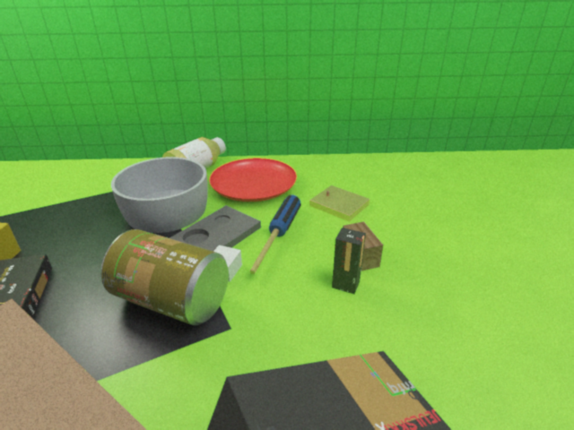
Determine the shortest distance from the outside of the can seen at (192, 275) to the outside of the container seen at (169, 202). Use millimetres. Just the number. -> 67
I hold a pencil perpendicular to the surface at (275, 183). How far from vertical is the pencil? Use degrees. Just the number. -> 0
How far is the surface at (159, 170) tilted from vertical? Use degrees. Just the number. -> 4
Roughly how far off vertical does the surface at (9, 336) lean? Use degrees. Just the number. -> 72
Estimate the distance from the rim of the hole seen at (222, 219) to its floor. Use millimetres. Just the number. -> 3
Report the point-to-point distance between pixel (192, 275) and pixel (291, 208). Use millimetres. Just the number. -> 213
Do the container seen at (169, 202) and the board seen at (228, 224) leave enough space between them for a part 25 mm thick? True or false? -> False.
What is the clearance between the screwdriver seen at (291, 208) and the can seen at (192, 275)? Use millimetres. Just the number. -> 33
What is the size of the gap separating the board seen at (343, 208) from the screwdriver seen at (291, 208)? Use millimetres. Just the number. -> 17
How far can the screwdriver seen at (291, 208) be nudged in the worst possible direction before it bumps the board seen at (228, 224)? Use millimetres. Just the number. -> 15
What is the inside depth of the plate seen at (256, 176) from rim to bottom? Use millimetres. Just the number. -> 12
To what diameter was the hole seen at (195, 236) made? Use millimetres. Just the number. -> 34
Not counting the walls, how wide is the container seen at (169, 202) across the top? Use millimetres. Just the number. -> 121
